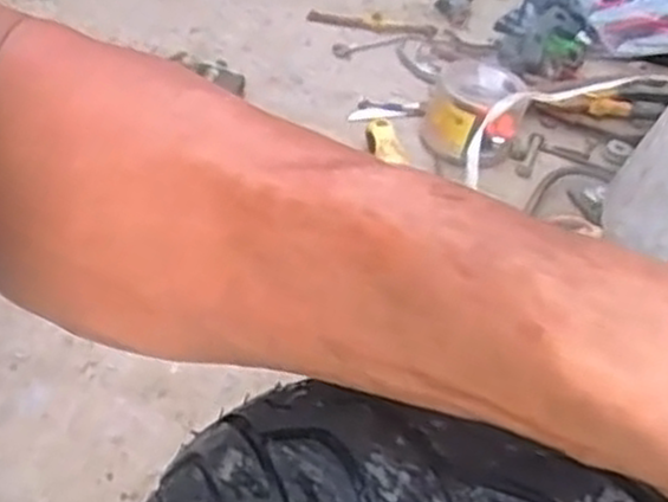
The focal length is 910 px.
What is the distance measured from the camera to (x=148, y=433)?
60.4 centimetres

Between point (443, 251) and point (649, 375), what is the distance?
0.157 feet

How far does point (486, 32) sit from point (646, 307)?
89.7 cm

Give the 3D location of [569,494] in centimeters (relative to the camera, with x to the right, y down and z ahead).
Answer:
(5.1, 5.4, 21.5)

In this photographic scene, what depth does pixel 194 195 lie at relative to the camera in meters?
0.246

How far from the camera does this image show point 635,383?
0.184 m

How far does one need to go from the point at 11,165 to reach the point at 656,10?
3.024ft

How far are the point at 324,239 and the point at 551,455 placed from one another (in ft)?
0.237

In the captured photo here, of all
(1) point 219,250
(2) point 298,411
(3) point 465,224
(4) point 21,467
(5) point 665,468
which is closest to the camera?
(5) point 665,468

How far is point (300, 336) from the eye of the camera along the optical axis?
23.8cm

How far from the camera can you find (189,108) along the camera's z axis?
259 mm

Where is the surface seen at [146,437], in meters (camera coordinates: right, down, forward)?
(-0.127, 0.123, 0.602)

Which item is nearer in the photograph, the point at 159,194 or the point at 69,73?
the point at 159,194

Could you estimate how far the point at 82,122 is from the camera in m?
0.261

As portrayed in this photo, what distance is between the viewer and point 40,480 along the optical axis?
56.5 centimetres

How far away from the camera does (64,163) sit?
0.259 metres

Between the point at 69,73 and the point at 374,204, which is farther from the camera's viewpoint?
the point at 69,73

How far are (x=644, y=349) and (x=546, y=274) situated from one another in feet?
0.077

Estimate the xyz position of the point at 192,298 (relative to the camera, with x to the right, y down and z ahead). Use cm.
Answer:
(-4.0, 1.3, 25.2)

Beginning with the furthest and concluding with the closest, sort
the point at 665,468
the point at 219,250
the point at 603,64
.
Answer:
the point at 603,64, the point at 219,250, the point at 665,468

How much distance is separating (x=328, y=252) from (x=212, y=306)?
0.043 metres

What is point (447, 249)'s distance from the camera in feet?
0.674

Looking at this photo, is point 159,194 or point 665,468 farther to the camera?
point 159,194
